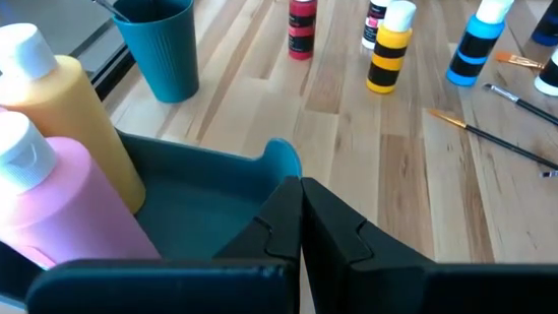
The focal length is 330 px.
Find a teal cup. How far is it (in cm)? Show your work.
Pixel: (159, 33)
Opposite edges: (128, 46), (196, 42)
Size in pixels = √((196 − 128)² + (46 − 42)²) = 68 px
Real size ≈ 6.7 cm
Depth = focal length × real size / size in pixels = 330 × 6.7 / 68 = 32.5 cm
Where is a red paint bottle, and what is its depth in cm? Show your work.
Pixel: (303, 5)
Opposite edges: (289, 15), (315, 17)
Size in pixels = √((315 − 289)² + (17 − 15)²) = 26 px
Real size ≈ 3.1 cm
Depth = focal length × real size / size in pixels = 330 × 3.1 / 26 = 39.3 cm
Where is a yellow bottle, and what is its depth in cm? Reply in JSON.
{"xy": [43, 88], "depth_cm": 18.1}
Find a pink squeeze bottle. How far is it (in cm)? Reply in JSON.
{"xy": [48, 205], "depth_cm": 13.5}
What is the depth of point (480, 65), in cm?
36.4
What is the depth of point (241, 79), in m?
0.41
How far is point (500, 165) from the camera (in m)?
0.31
